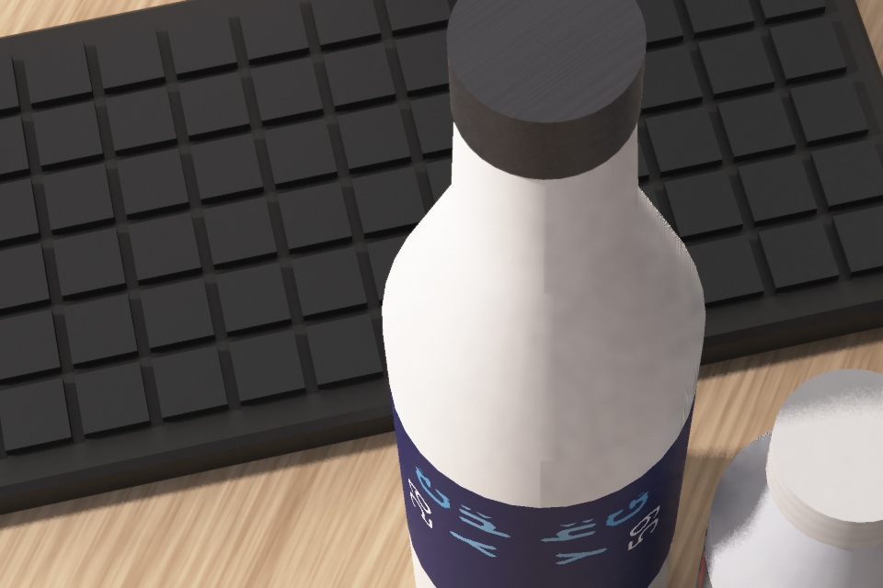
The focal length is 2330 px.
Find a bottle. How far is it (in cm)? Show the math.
Location: (544, 316)
Opposite edges: (384, 294), (703, 294)
Size in pixels = 703 - 384 = 319 px
True size ≈ 5.8 cm
Depth = focal length * true size / size in pixels = 2330 * 5.8 / 319 = 42.4 cm
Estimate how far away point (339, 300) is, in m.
0.571
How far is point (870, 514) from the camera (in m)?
0.413
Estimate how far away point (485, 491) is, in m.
0.438
